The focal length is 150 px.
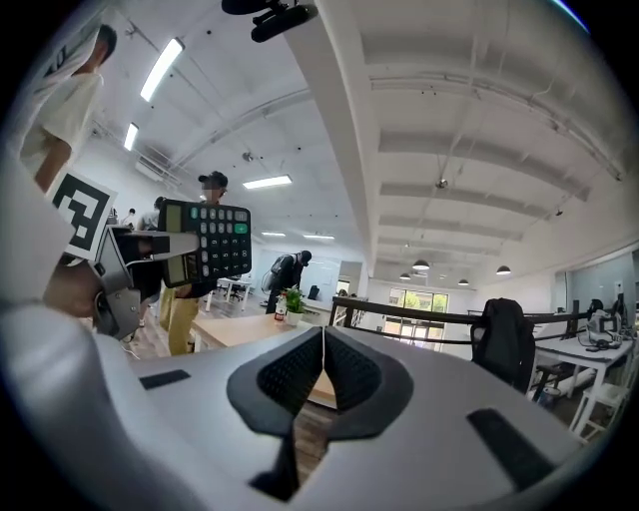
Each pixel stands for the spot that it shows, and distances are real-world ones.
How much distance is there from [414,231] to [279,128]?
17.025 feet

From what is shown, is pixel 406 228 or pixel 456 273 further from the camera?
pixel 456 273

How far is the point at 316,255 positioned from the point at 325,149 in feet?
16.259

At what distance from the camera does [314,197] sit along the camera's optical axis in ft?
15.507

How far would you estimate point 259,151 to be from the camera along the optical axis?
9.952ft

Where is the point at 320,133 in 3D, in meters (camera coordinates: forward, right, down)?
(2.413, -0.009, -2.299)

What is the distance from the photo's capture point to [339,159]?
119.0cm

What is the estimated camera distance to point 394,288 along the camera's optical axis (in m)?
7.089

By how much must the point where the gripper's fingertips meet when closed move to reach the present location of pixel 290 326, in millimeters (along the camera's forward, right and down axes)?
(922, -222, 475)

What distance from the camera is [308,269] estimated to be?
23.225 feet

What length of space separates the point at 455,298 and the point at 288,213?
9.163 m

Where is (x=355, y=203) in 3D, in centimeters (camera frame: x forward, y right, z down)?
(182.1, 43.3, -64.8)

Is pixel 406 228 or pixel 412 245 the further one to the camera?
pixel 412 245

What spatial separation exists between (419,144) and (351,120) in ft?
7.426

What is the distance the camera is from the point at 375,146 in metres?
2.225

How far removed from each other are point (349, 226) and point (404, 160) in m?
3.681

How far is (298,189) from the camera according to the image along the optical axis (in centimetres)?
442.7

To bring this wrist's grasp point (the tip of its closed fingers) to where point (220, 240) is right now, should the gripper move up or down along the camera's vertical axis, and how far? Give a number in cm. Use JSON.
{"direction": "up", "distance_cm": 7.5}

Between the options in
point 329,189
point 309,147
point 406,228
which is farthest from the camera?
point 406,228

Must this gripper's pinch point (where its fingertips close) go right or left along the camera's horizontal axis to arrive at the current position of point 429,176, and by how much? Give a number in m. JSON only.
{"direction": "right", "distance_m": 2.487}

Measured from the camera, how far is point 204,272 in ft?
0.617

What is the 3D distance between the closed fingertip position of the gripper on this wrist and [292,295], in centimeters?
104.2

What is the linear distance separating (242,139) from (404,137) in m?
3.335

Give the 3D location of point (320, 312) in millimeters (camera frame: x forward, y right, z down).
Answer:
(2283, -8, 919)

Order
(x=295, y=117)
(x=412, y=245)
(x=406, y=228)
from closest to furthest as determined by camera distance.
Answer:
(x=295, y=117) → (x=406, y=228) → (x=412, y=245)

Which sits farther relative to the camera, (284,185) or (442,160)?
(284,185)

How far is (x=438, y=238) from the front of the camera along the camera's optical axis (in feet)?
16.624
